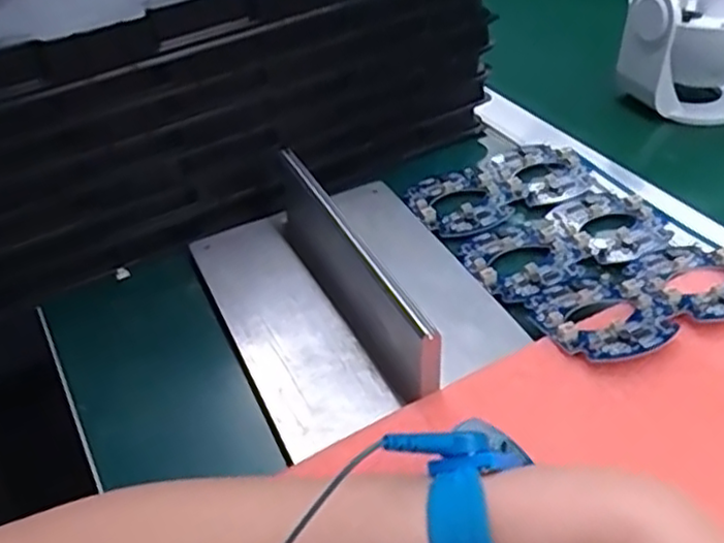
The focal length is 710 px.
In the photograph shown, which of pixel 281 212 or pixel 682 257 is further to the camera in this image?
pixel 281 212

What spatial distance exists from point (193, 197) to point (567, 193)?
24.4 centimetres

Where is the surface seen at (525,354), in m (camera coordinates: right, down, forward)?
(0.080, 0.041, 0.355)

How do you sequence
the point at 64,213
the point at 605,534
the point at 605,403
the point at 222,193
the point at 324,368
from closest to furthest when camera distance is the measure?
the point at 605,534 < the point at 605,403 < the point at 324,368 < the point at 64,213 < the point at 222,193

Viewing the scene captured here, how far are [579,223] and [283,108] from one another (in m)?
0.199

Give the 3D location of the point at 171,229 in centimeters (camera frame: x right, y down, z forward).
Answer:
(-12.2, -2.7, 45.2)

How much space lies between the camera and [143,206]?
1.416ft

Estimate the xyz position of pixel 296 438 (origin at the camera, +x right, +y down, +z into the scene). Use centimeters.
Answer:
(-3.1, 8.0, 33.9)

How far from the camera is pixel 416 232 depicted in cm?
44.9

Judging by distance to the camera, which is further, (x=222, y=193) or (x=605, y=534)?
(x=222, y=193)

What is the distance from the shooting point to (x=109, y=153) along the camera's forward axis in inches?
15.77

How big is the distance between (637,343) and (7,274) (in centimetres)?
35.0

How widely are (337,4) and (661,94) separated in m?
0.263

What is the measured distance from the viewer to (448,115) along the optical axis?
528 mm

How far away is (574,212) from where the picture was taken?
45.9cm

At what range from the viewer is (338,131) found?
0.483 m

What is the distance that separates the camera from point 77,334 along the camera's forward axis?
0.422 m

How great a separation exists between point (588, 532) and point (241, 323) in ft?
0.778

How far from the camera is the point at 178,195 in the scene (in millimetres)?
440

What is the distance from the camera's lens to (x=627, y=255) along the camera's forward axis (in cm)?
42.2

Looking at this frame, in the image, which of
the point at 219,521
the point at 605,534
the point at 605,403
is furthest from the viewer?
the point at 605,403

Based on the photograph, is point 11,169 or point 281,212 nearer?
point 11,169

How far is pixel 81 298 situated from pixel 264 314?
0.408 feet
